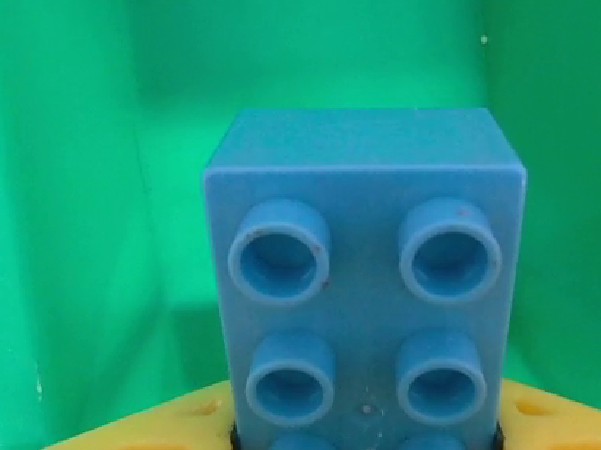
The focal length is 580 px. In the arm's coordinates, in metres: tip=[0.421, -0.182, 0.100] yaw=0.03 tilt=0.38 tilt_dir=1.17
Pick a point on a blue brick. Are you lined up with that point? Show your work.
Blue brick: at (366, 281)
Spot straight below the gripper: (366, 410)
Error right in the image ≈ -0.005 m
Error up in the image ≈ 0.029 m
Image right, in the arm's axes = (cos(yaw), sin(yaw)) = (cos(0.03), sin(0.03)) = (1.000, 0.030)
Image up, in the arm's axes = (-sin(yaw), cos(yaw)) = (-0.030, 1.000)
Move = error right × image right + error up × image up = -0.005 × (1.000, 0.030) + 0.029 × (-0.030, 1.000) = (-0.006, 0.029) m
Target = tip + move = (0.421, -0.182) + (-0.006, 0.029) = (0.415, -0.153) m
Length of the move = √((-0.006)² + 0.029²) = 0.030 m
Lined up (within 0.02 m)? 0.030 ≥ 0.02, so no
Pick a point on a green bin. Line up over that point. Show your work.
Green bin: at (35, 133)
Spot straight below the gripper: (366, 410)
Error right in the image ≈ -0.052 m
Error up in the image ≈ 0.046 m
Image right, in the arm's axes = (cos(yaw), sin(yaw)) = (cos(0.03), sin(0.03)) = (1.000, 0.030)
Image up, in the arm's axes = (-sin(yaw), cos(yaw)) = (-0.030, 1.000)
Move = error right × image right + error up × image up = -0.052 × (1.000, 0.030) + 0.046 × (-0.030, 1.000) = (-0.053, 0.044) m
Target = tip + move = (0.421, -0.182) + (-0.053, 0.044) = (0.368, -0.138) m
Length of the move = √((-0.053)² + 0.044²) = 0.069 m
Lined up already (within 0.02 m)? 0.069 ≥ 0.02, so no
